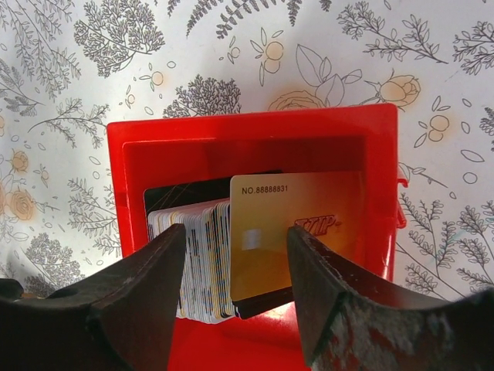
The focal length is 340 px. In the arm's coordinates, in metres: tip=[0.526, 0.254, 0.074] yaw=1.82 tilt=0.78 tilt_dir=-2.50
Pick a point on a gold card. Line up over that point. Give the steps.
Gold card: at (312, 200)
Going straight down, the gripper lands at: (236, 230)
Gap right in the picture: about 0.030 m
Gap up in the picture: about 0.011 m
Picture right, in the arm's axes = (cos(yaw), sin(yaw)) = (cos(1.82), sin(1.82)) = (-0.247, 0.969)
Picture up, in the arm's axes = (-sin(yaw), cos(yaw)) = (-0.969, -0.247)
Move = gap right * picture right + gap up * picture up = 0.030 * (-0.247, 0.969) + 0.011 * (-0.969, -0.247) = (-0.018, 0.026) m
Target = tip + move = (0.526, 0.254) + (-0.018, 0.026) = (0.508, 0.280) m
Length of the move = sqrt((-0.018)^2 + 0.026^2) = 0.032 m
Lined up already (within 0.02 m)? 0.032 >= 0.02, so no
